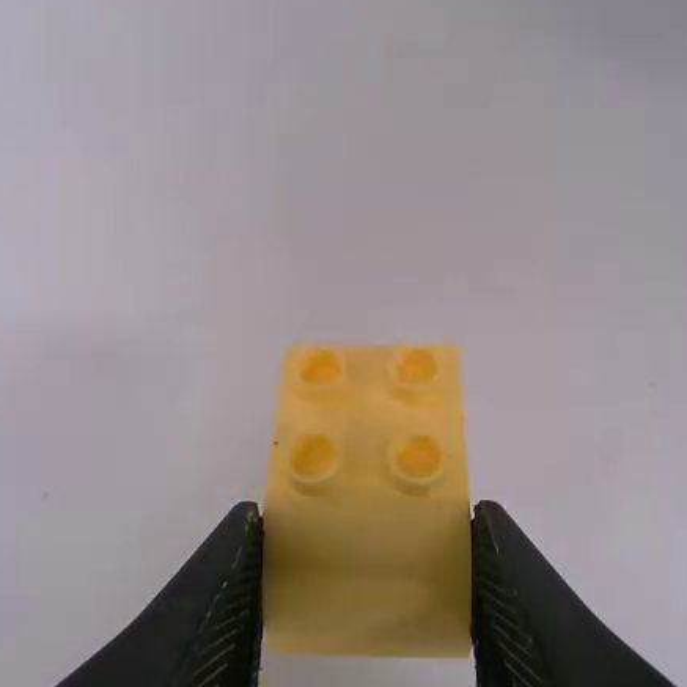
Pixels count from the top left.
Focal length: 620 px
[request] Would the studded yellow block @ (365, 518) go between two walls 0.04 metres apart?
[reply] yes
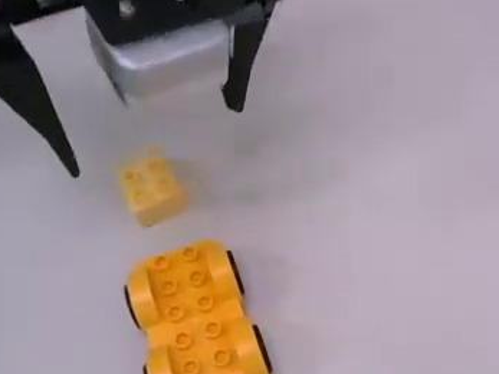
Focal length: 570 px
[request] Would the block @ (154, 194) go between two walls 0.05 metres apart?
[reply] yes
